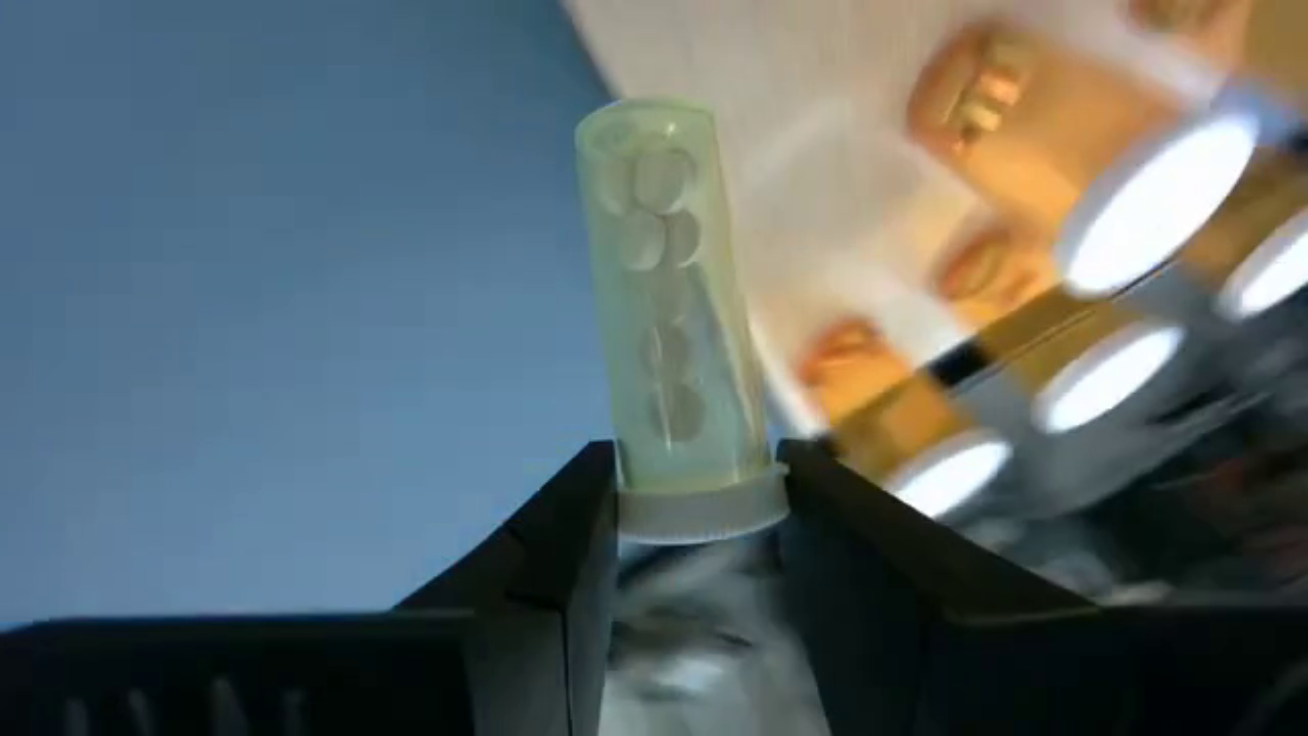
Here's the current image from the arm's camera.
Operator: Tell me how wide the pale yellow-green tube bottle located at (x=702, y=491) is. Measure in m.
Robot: about 0.021 m
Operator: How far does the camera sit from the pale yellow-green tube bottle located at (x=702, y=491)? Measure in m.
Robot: about 0.090 m
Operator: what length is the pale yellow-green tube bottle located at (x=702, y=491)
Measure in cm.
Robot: about 6.3 cm
